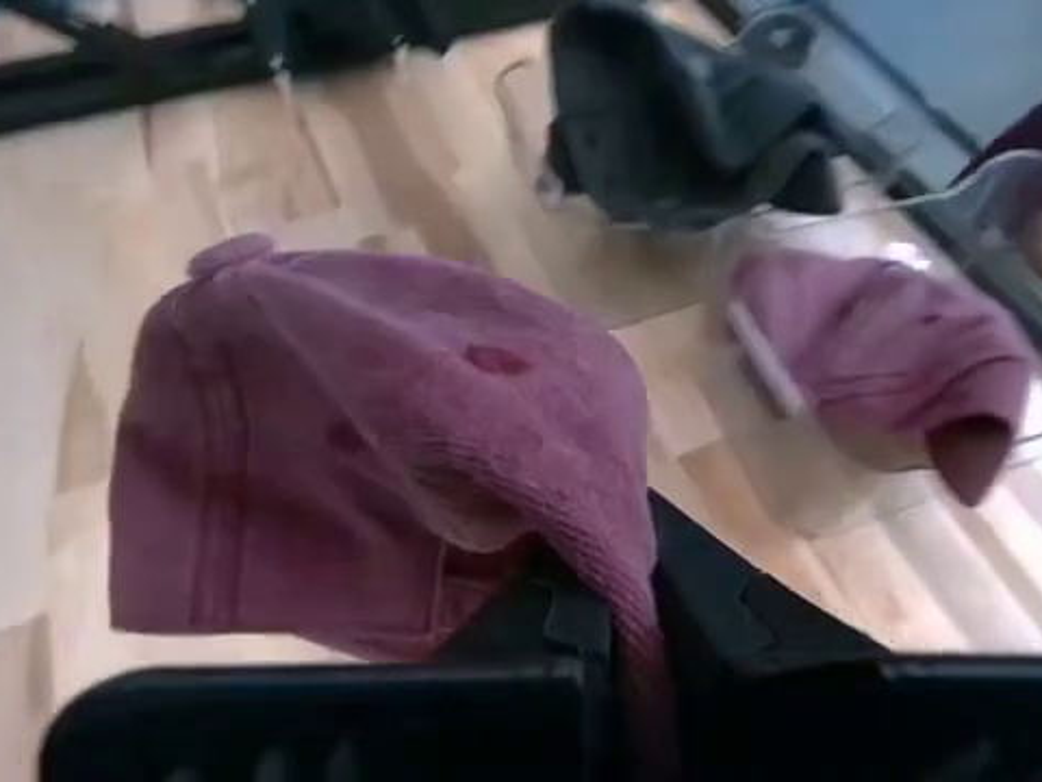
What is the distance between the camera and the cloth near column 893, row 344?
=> The cloth near column 893, row 344 appears at a camera distance of 34.0 cm.
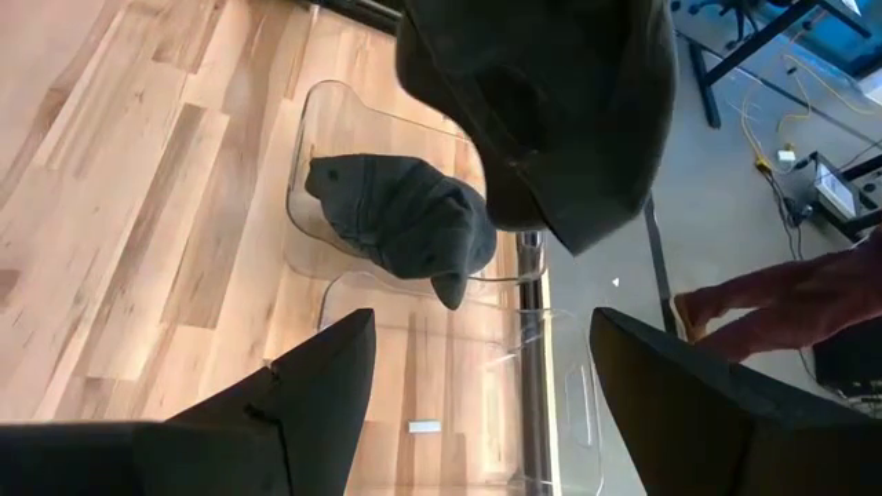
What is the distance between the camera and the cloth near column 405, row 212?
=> The cloth near column 405, row 212 appears at a camera distance of 37.2 cm.
